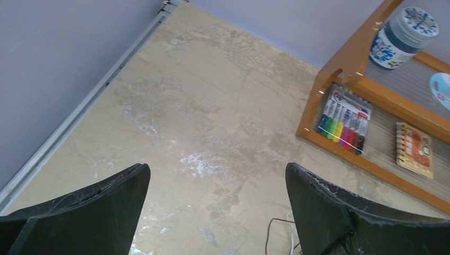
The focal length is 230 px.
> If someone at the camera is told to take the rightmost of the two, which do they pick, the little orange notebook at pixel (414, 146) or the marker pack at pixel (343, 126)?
The little orange notebook.
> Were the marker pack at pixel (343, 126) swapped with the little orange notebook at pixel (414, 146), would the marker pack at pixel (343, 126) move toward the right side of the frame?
Yes.
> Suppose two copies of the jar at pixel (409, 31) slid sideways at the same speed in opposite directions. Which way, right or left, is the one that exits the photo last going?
Left.
